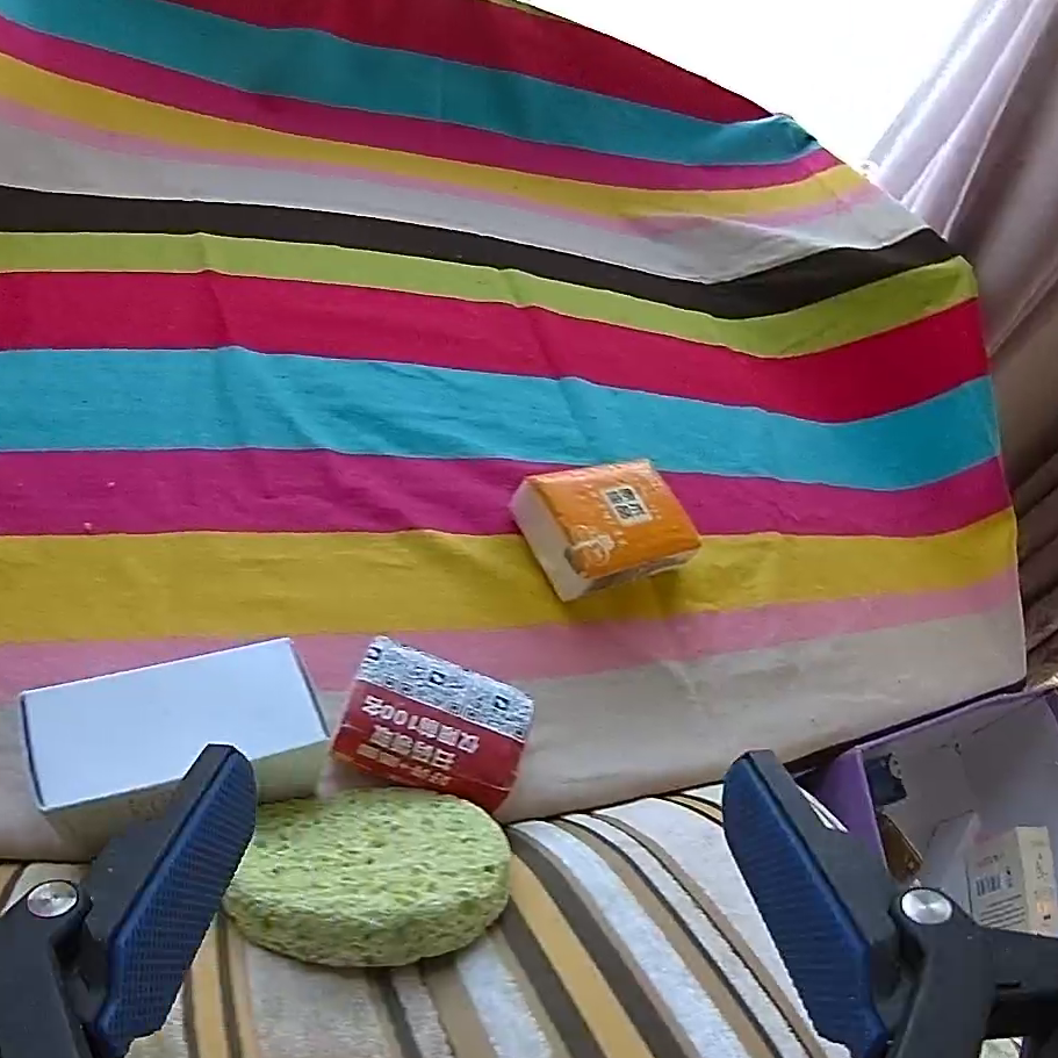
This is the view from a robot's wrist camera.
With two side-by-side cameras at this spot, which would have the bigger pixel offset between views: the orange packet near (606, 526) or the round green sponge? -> the round green sponge
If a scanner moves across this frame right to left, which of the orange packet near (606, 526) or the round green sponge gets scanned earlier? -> the orange packet
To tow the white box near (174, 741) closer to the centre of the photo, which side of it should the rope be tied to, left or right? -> right
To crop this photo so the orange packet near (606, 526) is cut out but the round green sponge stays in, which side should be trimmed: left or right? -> right
